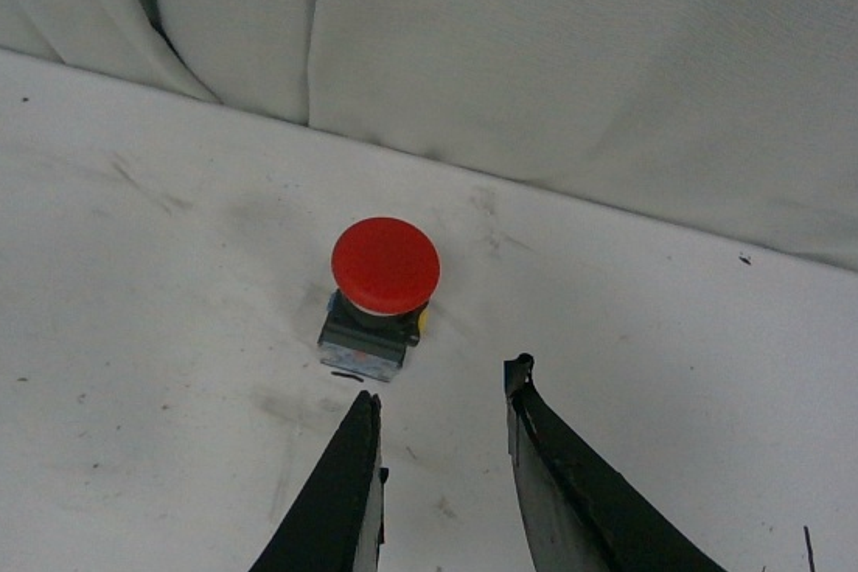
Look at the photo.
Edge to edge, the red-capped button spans 37 mm.
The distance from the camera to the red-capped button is 214 mm.
